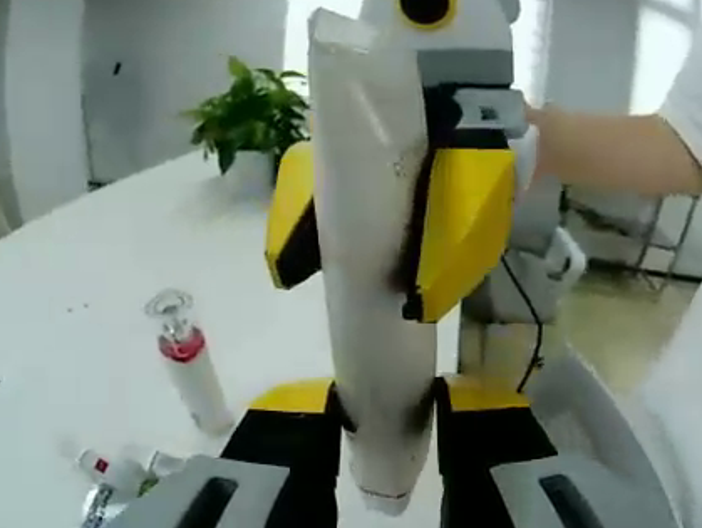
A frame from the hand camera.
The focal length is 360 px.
More than 2000 millimetres between the camera and the potted plant at column 247, row 116? Yes or no?
No.
Please determine how far apart the tall white tube at column 369, row 351 and the surface at column 632, row 267 are. Report lengths in mm.
2806
Tell me the depth offset from the surface at column 329, row 200 to the surface at column 632, row 267. Report lengths in mm.
1932
